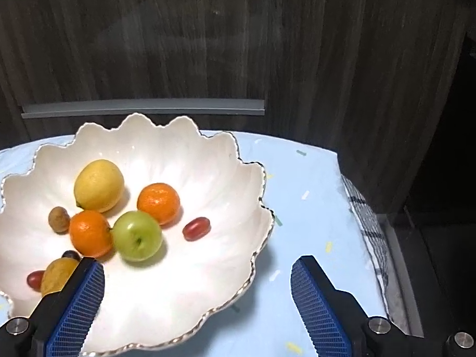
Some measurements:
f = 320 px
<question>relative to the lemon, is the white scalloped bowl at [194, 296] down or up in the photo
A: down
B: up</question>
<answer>A</answer>
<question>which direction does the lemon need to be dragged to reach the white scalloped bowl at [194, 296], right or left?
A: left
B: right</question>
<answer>B</answer>
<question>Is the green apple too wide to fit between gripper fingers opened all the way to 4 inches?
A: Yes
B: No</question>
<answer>B</answer>
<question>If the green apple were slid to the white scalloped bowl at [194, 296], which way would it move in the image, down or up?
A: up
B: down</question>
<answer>B</answer>
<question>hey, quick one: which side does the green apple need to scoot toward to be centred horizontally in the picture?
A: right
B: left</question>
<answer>A</answer>
